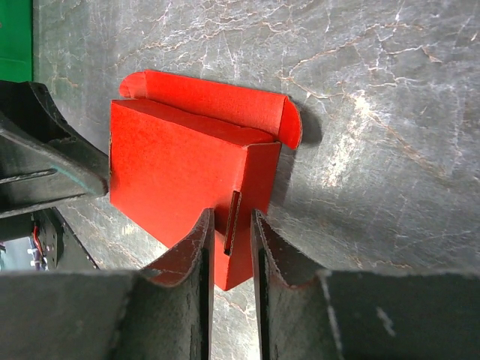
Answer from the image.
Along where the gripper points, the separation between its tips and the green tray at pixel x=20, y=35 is 298 mm.
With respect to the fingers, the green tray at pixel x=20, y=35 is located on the left.
